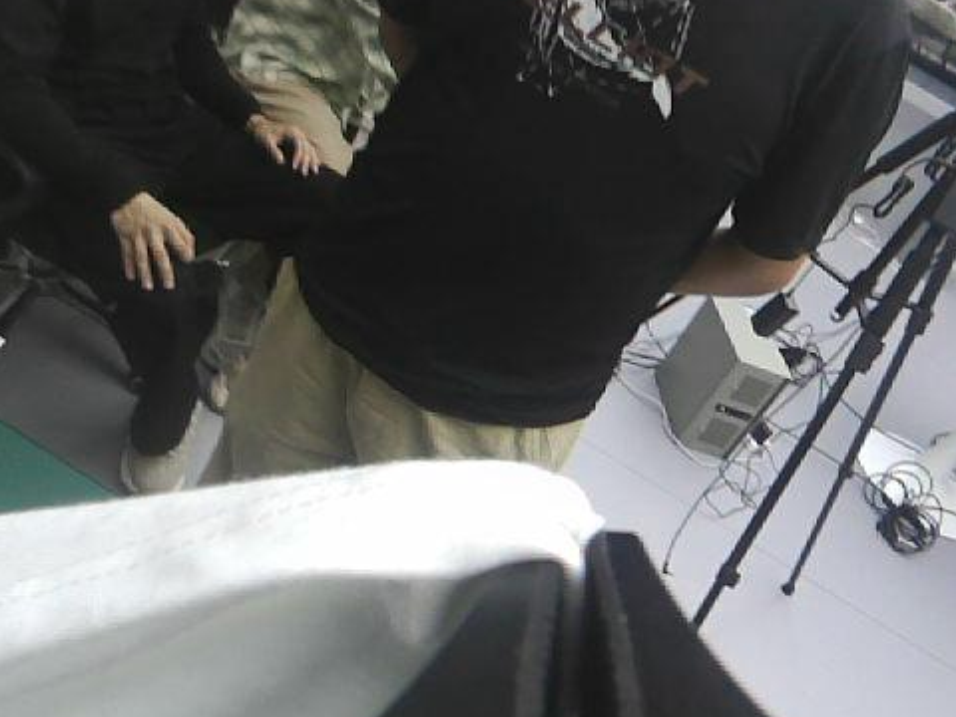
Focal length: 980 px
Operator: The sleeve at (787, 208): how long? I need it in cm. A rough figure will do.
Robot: 22 centimetres
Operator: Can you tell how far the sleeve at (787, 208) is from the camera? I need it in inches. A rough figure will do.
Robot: 34 inches
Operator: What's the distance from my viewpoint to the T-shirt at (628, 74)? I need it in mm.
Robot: 769 millimetres
